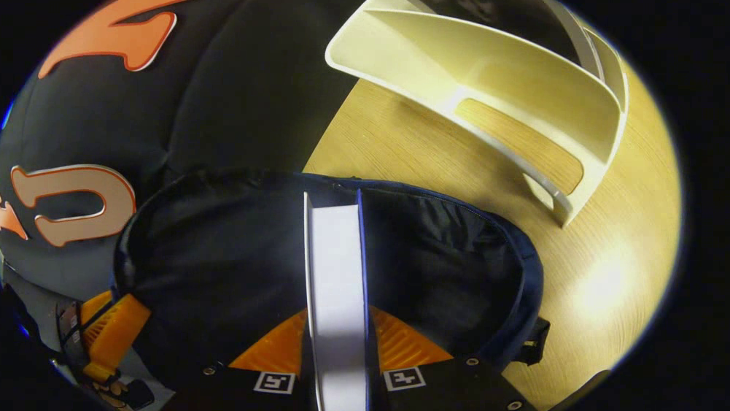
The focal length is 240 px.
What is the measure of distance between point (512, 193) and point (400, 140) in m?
0.198

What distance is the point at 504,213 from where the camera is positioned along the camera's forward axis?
223mm

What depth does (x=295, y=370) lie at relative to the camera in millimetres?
70

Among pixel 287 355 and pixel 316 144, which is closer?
pixel 287 355

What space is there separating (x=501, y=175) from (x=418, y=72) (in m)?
0.159

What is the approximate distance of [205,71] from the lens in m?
0.236

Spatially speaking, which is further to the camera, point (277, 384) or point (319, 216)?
point (319, 216)

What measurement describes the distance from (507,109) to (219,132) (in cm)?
44.3

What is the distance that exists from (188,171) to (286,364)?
42.9cm

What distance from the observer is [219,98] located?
291mm

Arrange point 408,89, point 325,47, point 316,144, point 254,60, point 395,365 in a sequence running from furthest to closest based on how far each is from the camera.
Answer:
point 316,144
point 325,47
point 254,60
point 408,89
point 395,365

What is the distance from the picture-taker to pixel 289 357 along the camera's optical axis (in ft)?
0.263

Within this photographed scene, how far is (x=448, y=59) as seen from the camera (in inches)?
8.88

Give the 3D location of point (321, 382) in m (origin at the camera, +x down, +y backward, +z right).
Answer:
(0.112, -0.093, -0.019)

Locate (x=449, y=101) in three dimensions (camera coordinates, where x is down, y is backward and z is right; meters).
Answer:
(-0.150, -0.262, 0.113)

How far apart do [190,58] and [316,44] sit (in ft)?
0.702

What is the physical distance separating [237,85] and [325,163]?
26.2 cm

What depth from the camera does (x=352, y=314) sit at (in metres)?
0.111

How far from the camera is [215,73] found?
25.1 centimetres

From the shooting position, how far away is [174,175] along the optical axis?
32.6 centimetres

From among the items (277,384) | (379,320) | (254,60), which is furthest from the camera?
(254,60)

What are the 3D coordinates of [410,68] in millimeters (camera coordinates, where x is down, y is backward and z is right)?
(-172, -217, 57)
